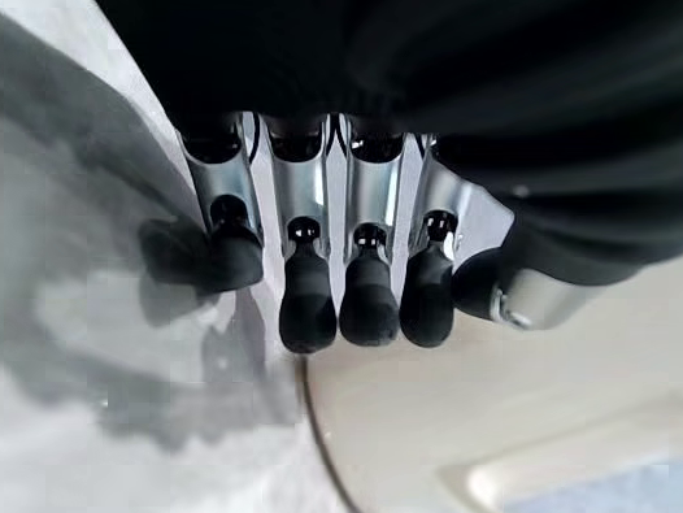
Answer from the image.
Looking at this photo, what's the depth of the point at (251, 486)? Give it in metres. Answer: 0.114 m
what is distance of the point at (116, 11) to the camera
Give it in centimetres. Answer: 7.2 cm
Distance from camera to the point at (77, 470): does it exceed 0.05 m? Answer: yep
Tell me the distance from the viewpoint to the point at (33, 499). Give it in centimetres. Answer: 6.0 cm
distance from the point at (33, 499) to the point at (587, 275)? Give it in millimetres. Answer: 108 mm
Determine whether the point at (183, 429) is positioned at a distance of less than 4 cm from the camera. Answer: nope
